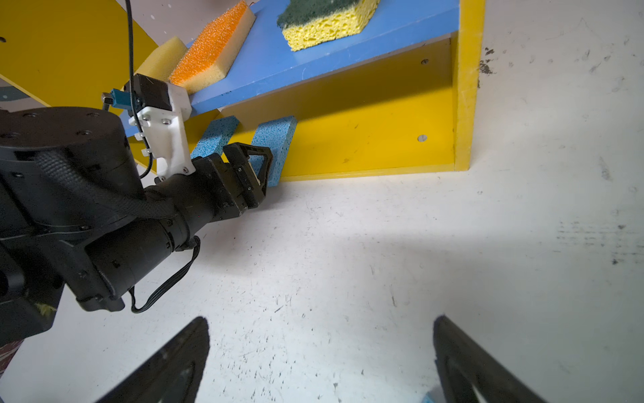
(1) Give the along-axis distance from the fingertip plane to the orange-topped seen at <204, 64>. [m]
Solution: 0.197m
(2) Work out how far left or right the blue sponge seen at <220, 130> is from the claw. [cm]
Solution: left by 20.4cm
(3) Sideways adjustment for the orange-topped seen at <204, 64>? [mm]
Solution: left by 119mm
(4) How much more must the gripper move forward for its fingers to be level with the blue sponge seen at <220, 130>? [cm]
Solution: 39.7cm
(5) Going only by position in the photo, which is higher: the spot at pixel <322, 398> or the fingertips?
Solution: the fingertips
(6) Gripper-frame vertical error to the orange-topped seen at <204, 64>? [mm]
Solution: up by 99mm
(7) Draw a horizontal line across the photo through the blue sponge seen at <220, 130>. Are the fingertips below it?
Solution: yes
